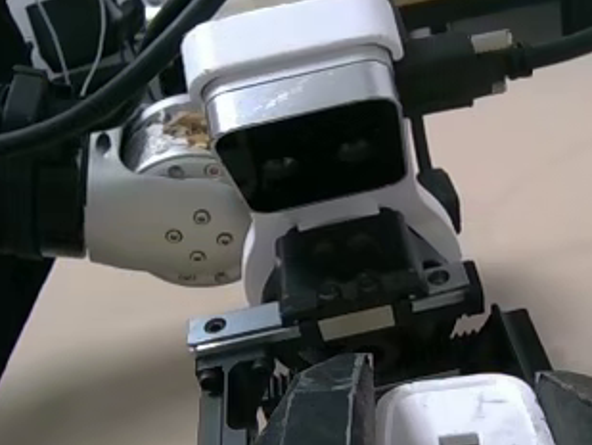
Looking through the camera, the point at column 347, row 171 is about 185mm away.
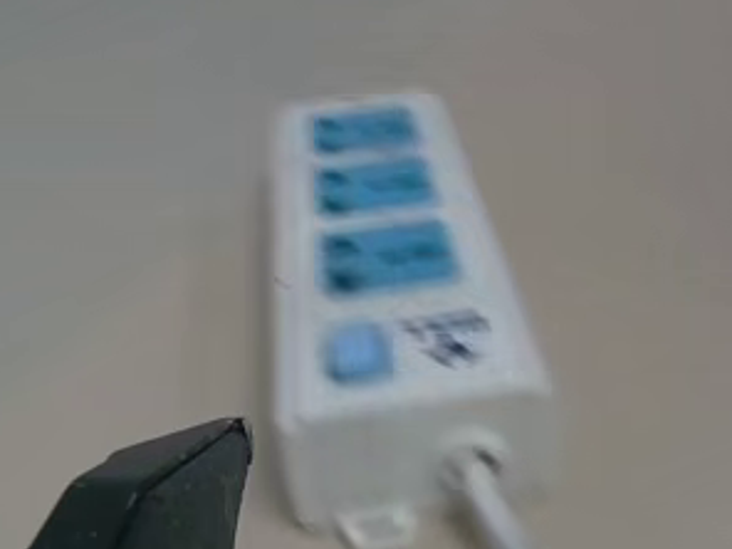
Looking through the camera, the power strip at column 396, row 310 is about 217mm away.
